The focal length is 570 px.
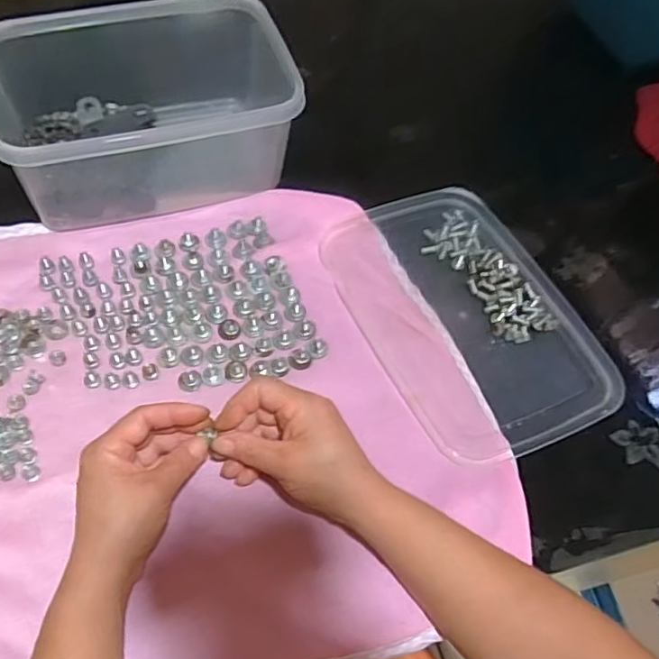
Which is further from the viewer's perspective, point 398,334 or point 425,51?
point 425,51

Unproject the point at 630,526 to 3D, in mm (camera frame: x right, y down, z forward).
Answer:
(210, 144, 414)

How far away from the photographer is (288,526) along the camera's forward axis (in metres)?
0.364

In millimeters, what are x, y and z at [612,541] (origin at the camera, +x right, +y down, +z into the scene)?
(196, 153, 407)

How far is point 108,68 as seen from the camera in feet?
1.978

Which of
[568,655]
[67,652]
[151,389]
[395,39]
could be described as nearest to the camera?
[67,652]

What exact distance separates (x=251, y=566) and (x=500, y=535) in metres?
0.171

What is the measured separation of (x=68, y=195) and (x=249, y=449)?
0.288 m

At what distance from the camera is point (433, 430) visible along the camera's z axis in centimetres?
43.1

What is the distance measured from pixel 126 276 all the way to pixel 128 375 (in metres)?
0.094

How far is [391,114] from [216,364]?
1.759 feet

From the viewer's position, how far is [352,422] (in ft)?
1.413

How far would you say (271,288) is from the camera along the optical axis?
1.567ft

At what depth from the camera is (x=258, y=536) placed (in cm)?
35.2

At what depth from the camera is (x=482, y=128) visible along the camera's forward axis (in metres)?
0.895

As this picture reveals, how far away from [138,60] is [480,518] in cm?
53.6

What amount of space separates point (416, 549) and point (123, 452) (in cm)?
19.0

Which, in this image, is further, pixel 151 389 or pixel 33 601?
pixel 151 389

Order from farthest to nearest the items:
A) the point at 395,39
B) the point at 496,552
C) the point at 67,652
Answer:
the point at 395,39 > the point at 496,552 > the point at 67,652

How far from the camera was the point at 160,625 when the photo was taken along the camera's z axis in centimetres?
32.0

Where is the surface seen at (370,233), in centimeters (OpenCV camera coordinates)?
(3.1, -7.5, 52.4)

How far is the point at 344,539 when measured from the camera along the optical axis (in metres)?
0.373
